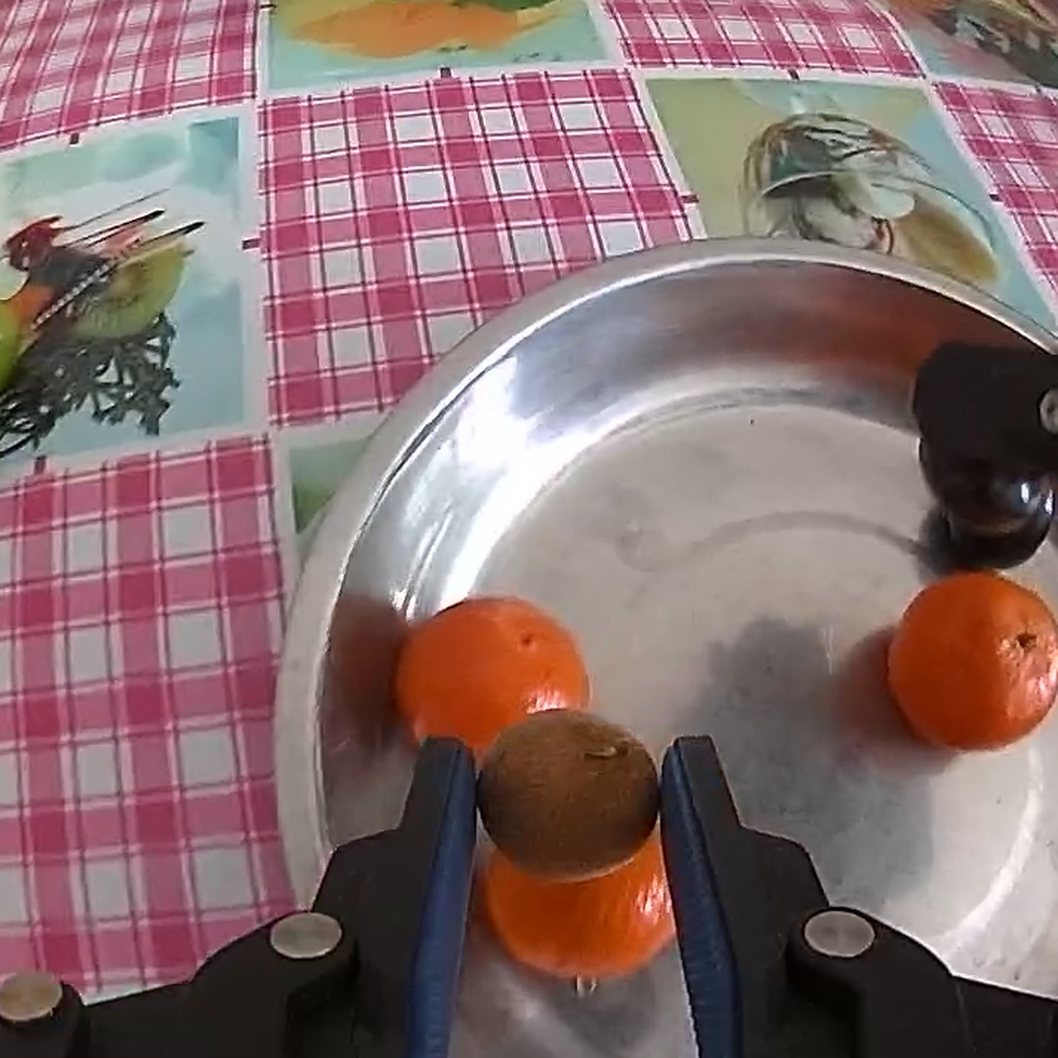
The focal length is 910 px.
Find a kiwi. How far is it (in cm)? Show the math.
Location: (566, 781)
Endpoints: (568, 711), (568, 879)
Apparent size = 879 − 711 = 168 px
True size ≈ 2.3 cm
Distance from the camera = focal length × true size / apparent size = 910 × 2.3 / 168 = 12.5 cm
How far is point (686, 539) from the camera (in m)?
0.213
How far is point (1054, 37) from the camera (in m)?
0.340
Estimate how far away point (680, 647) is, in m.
0.202
